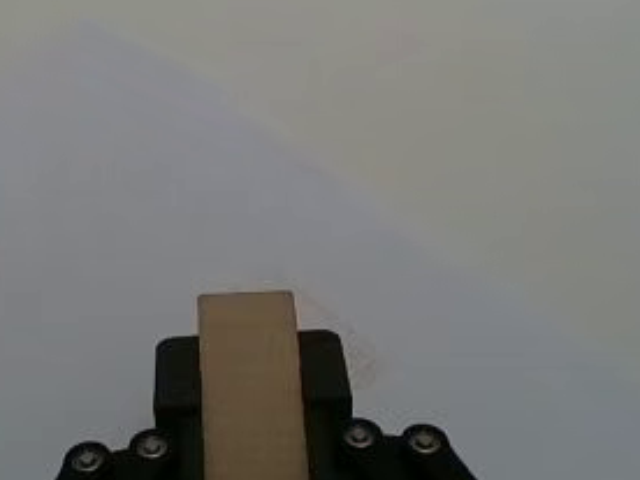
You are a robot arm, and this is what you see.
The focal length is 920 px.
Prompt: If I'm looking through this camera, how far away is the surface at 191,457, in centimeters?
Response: 15.4 centimeters

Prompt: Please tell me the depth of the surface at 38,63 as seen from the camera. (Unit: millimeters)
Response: 229 millimeters

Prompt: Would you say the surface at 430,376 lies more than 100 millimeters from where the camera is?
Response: yes

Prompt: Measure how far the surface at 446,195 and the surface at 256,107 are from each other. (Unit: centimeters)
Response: 5.3 centimeters

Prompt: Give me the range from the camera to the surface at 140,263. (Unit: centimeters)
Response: 20.8 centimeters

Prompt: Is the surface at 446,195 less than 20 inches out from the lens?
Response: yes

